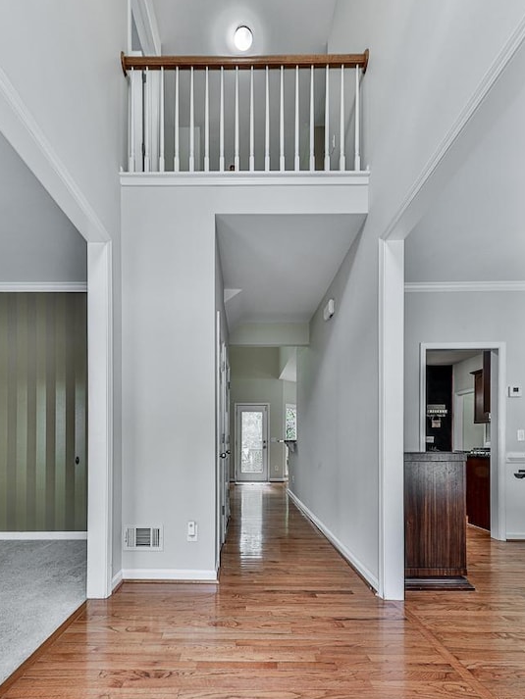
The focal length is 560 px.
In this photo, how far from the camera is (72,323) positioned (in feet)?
19.0

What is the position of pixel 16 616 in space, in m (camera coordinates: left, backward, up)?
(1.42, -3.19, -1.53)

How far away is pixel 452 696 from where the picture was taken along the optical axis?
230 cm

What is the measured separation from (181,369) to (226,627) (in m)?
1.74

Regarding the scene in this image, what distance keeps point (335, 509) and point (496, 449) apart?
1895 mm

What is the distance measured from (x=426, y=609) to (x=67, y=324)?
13.9 ft

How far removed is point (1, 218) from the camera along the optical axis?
3969 millimetres

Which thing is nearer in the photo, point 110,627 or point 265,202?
point 110,627

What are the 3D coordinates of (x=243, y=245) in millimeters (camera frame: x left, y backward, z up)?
(159, -4792, 881)

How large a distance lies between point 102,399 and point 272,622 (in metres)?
1.73

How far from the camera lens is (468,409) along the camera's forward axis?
388 inches

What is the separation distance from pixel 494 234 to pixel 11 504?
511 centimetres

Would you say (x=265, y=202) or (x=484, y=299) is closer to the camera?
(x=265, y=202)

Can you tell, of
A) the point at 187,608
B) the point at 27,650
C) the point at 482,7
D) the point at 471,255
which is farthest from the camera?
the point at 471,255

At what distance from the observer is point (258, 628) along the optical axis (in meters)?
3.05

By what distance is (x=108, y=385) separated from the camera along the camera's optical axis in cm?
371

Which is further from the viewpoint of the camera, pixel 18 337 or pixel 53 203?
pixel 18 337

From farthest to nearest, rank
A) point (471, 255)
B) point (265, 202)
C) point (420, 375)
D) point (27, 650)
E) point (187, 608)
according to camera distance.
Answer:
1. point (420, 375)
2. point (471, 255)
3. point (265, 202)
4. point (187, 608)
5. point (27, 650)

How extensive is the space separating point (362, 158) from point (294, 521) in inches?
168

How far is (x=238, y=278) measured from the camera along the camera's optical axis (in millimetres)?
5788

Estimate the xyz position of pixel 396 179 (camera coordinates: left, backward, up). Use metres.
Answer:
(-0.79, -3.34, 1.00)

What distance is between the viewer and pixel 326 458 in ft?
19.2

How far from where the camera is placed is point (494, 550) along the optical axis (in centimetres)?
522
